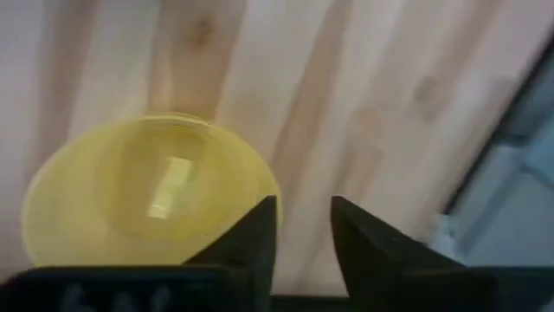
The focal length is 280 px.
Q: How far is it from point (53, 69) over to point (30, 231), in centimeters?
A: 9.0
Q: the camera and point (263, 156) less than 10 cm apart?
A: no
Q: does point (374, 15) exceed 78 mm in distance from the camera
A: yes
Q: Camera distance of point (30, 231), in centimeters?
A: 15.4
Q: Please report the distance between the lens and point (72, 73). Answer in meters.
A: 0.141
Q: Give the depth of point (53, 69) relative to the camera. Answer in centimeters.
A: 13.8
